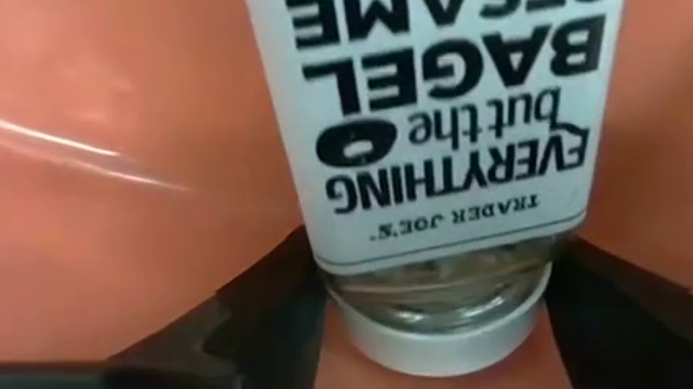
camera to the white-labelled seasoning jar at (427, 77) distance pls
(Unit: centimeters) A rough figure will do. 6 cm or so.
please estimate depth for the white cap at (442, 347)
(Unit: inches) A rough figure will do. I'd estimate 4 in.
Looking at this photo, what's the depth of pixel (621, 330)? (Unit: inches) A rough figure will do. I'd say 3 in.
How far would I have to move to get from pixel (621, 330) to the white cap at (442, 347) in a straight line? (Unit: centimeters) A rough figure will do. Best guess: 3 cm.
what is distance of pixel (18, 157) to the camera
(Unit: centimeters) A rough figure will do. I'd estimate 11 cm.
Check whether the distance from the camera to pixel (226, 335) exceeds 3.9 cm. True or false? true
